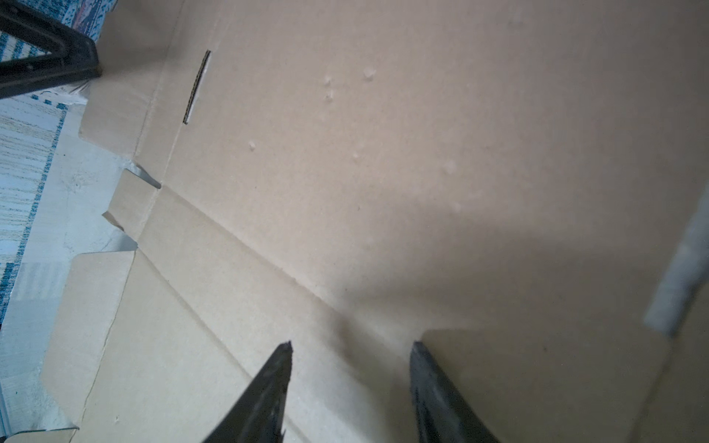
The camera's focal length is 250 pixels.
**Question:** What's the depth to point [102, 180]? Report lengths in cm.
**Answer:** 25.2

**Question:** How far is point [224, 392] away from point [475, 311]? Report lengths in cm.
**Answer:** 13.6

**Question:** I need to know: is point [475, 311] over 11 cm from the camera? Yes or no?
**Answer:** No.

